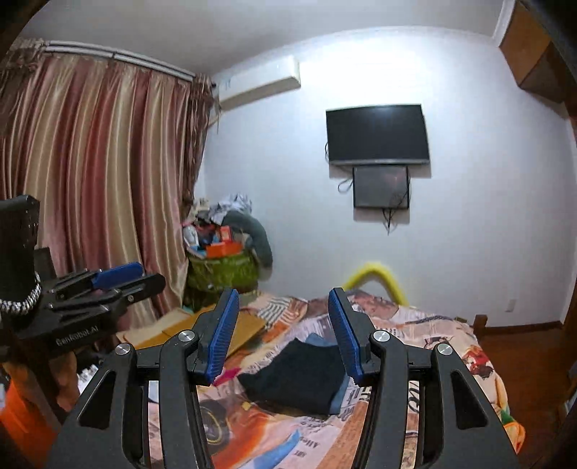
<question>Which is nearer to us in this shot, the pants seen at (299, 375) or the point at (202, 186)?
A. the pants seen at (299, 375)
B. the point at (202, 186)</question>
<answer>A. the pants seen at (299, 375)</answer>
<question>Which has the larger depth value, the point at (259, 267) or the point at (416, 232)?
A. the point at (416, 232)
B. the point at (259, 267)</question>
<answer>B. the point at (259, 267)</answer>
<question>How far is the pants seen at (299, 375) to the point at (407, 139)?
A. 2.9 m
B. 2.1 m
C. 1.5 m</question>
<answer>C. 1.5 m</answer>
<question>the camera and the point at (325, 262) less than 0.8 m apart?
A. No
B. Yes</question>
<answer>A. No</answer>
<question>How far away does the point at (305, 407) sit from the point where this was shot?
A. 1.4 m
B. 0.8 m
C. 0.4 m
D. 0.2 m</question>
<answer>C. 0.4 m</answer>
